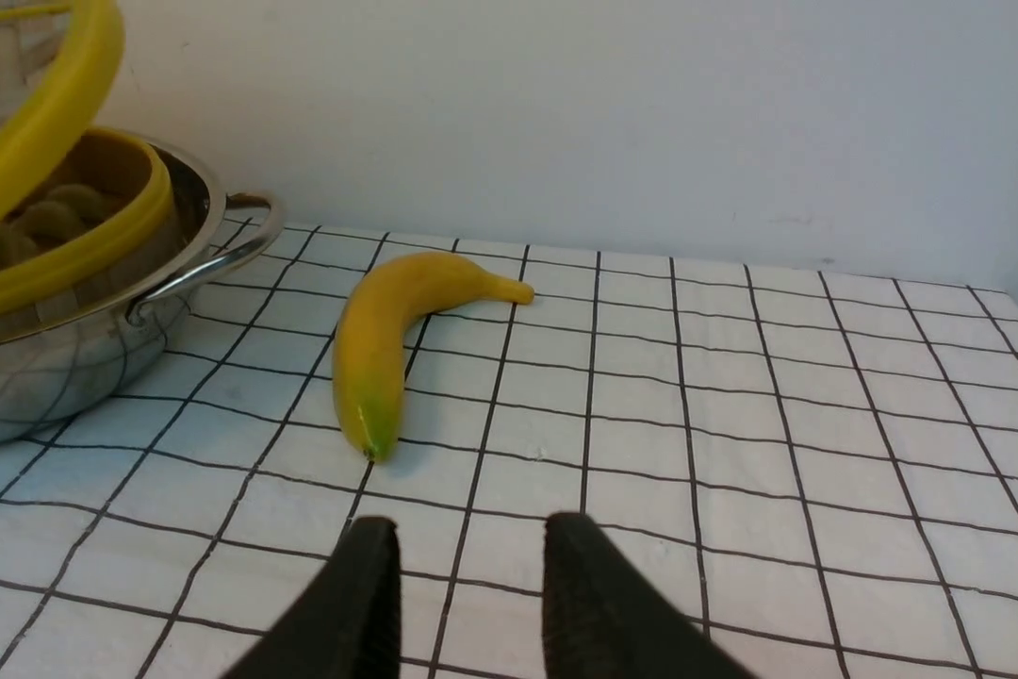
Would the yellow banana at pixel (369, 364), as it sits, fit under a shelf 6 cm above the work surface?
yep
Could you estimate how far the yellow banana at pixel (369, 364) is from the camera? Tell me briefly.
Somewhere near 40.1 cm.
